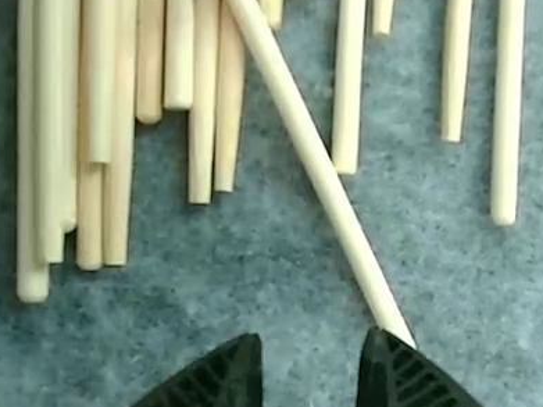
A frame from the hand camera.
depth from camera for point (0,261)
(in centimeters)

The distance from the camera to point (0,261) is 14.4 centimeters.

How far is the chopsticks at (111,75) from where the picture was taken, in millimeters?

The depth of the chopsticks at (111,75) is 145 millimeters.

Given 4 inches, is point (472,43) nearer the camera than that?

No.

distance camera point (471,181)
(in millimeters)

Measured from the camera, point (471,181) is 156 millimeters away.

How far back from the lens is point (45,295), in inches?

From where the picture was taken, point (45,295) is about 5.6 inches away.

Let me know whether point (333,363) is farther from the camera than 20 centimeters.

No.

